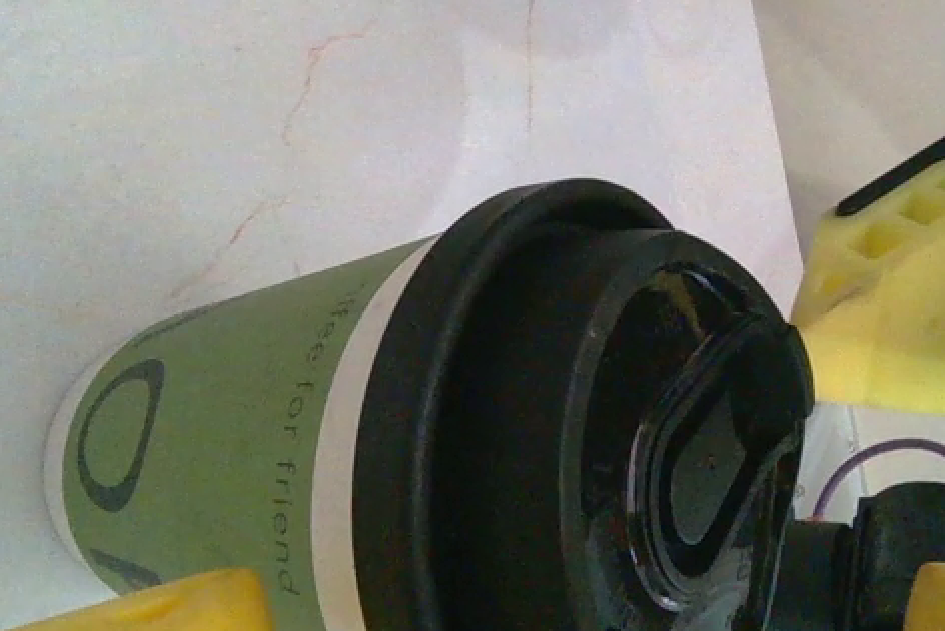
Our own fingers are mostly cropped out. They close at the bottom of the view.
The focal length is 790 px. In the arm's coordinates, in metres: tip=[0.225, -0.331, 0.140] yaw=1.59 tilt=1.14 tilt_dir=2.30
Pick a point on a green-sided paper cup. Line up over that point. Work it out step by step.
Green-sided paper cup: at (233, 437)
Where the gripper would land: (95, 557)
Offset right in the picture ≈ -0.018 m (as if seen from straight overhead; perspective puts the point's pixel right of the landing spot)
Offset up in the picture ≈ 0.020 m
Picture right, in the arm's axes = (cos(yaw), sin(yaw)) = (cos(1.59), sin(1.59)) = (-0.019, 1.000)
Picture up, in the arm's axes = (-sin(yaw), cos(yaw)) = (-1.000, -0.019)
Move = offset right × picture right + offset up × picture up = -0.018 × (-0.019, 1.000) + 0.020 × (-1.000, -0.019) = (-0.020, -0.018) m
New position = tip + move = (0.225, -0.331) + (-0.020, -0.018) = (0.205, -0.349) m
Length of the move = √((-0.020)² + (-0.018)²) = 0.027 m
Lined up before moving (within 0.02 m)? 0.027 ≥ 0.02, so no
